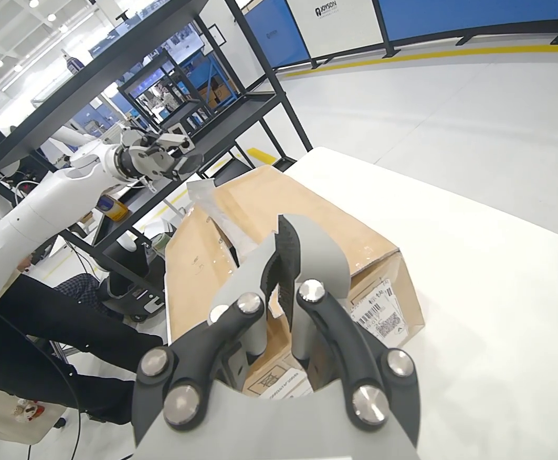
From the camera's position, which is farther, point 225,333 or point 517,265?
point 517,265

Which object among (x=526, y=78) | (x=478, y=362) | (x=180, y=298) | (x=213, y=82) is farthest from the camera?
(x=213, y=82)

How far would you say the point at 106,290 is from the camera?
4.633ft

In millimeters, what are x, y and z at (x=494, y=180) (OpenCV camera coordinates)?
(932, -203, 1019)

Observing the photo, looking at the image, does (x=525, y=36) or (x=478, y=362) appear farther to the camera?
(x=525, y=36)

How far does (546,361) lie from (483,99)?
173.2cm

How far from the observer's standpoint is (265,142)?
225.3cm

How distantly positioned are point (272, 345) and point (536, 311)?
0.281 meters

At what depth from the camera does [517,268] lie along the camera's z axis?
0.276 meters

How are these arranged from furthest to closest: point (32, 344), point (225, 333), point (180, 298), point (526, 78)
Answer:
point (526, 78), point (32, 344), point (180, 298), point (225, 333)

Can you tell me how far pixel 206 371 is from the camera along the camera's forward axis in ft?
0.225

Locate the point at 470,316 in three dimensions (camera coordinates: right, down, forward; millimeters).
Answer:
(220, 103, 278)

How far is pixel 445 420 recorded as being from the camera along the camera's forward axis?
23.8 centimetres

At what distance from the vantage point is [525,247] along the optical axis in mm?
282

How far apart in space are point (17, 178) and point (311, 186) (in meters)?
1.498

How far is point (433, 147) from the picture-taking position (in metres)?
1.325

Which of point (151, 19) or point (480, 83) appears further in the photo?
point (480, 83)

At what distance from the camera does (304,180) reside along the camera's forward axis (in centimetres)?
64.4

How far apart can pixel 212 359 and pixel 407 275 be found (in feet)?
0.705

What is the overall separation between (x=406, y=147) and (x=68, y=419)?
8.580 ft

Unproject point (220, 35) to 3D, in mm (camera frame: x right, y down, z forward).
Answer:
(-671, -2147, 2714)

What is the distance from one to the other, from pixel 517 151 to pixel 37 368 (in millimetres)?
1986

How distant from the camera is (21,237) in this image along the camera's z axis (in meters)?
0.468
